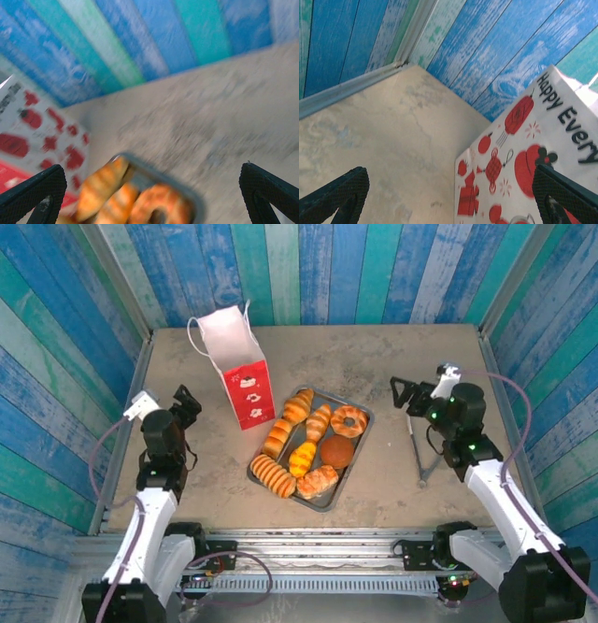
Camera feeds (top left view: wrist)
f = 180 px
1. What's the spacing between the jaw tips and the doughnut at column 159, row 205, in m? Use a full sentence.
The gap from the gripper tips to the doughnut at column 159, row 205 is around 0.247 meters.
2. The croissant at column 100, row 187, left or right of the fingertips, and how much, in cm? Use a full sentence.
To be in line with the croissant at column 100, row 187, the fingertips should slide 10.4 centimeters left.
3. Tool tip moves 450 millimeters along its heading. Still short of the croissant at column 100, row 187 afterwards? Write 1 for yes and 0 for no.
0
